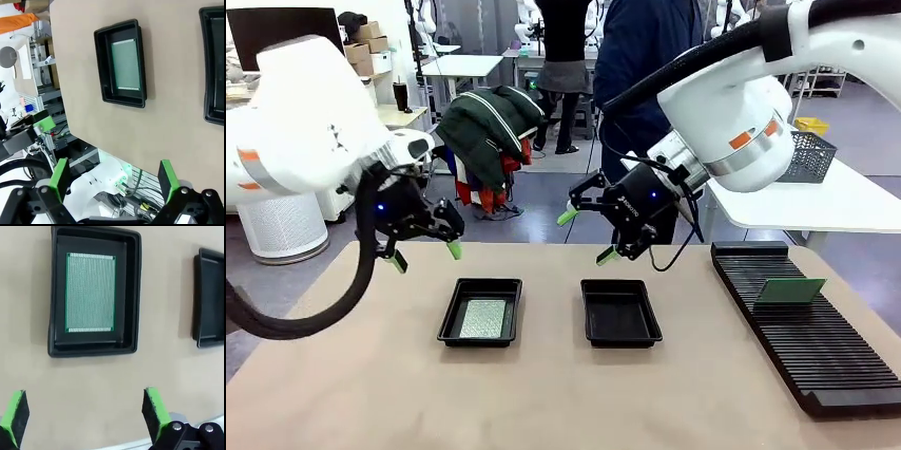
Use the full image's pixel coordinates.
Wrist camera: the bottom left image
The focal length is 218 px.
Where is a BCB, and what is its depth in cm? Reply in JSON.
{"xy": [91, 292], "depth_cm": 33.4}
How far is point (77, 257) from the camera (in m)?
0.320
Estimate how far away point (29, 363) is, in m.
0.324
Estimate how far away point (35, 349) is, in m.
0.324
